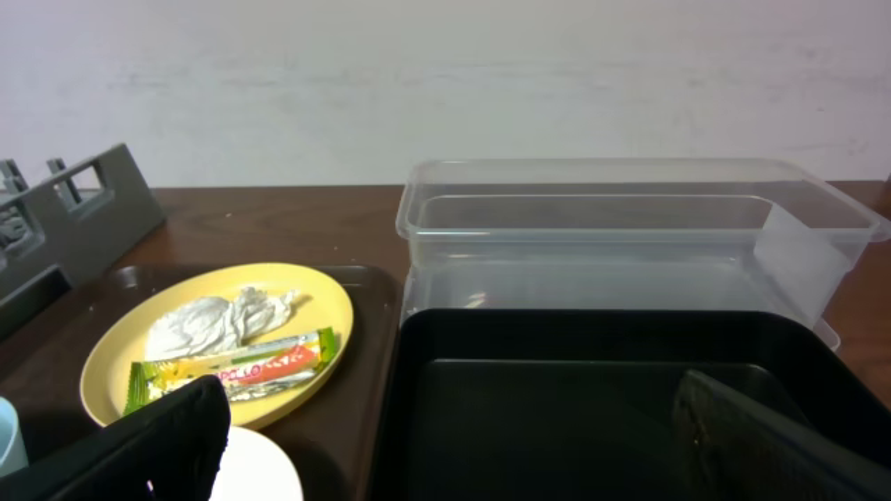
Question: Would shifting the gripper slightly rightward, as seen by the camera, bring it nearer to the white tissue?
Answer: no

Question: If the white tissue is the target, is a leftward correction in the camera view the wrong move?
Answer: no

